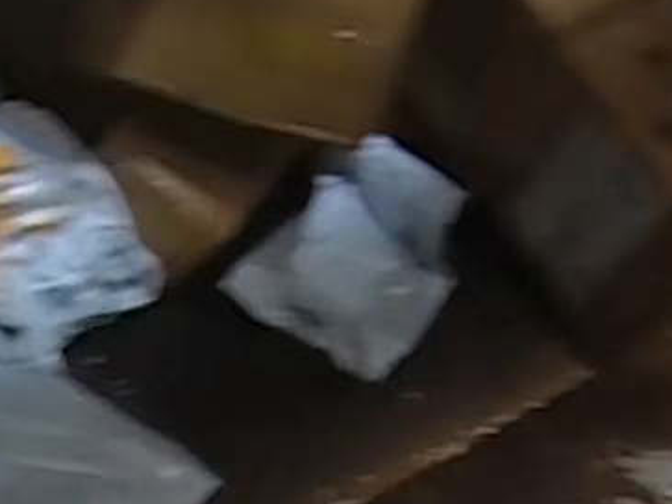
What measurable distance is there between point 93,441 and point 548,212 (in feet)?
1.02

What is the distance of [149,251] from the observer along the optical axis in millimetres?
754

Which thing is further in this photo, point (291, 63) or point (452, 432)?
point (452, 432)

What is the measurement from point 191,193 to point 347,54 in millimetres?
146

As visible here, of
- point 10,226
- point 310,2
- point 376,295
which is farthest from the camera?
point 376,295

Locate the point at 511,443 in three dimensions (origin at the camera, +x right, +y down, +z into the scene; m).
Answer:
(0.106, 0.116, 0.742)

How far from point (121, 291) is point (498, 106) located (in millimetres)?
260

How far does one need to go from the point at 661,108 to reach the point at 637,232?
0.234 ft

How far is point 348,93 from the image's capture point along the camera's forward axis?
2.191ft

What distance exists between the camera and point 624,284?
2.464 ft

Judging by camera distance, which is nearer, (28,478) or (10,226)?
(28,478)

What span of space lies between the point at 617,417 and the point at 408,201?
7.71 inches

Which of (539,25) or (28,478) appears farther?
(539,25)

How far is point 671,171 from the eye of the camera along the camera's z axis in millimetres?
696

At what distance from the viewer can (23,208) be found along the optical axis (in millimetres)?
716

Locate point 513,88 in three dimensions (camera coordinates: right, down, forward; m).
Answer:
(0.107, -0.098, 0.753)

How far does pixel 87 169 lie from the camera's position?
29.03 inches

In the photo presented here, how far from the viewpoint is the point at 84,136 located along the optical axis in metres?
0.74

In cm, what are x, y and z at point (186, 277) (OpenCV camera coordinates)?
(-9.3, 1.6, 76.2)

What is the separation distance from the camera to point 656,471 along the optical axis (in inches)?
26.75

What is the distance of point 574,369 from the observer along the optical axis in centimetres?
81.3

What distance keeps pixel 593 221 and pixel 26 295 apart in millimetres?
344

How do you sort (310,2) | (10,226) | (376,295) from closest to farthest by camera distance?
(310,2), (10,226), (376,295)
